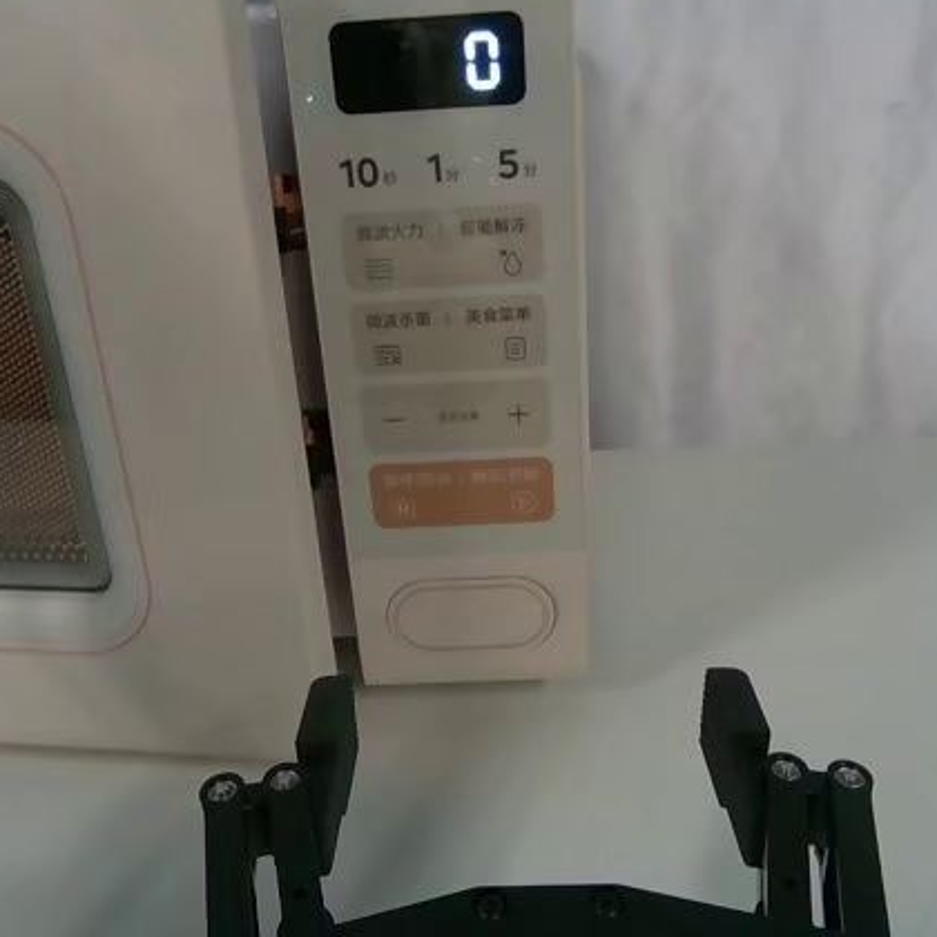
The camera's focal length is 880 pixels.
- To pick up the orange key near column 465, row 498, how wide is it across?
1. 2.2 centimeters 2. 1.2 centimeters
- 1
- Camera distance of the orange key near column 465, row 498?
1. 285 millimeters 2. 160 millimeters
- 1
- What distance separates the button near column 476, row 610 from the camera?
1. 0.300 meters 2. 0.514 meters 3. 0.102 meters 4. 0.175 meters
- 1
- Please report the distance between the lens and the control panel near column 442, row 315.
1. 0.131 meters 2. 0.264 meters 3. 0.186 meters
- 2
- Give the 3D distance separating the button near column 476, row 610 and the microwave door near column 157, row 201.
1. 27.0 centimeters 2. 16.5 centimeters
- 2
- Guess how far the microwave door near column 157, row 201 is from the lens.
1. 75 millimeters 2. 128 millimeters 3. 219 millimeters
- 3
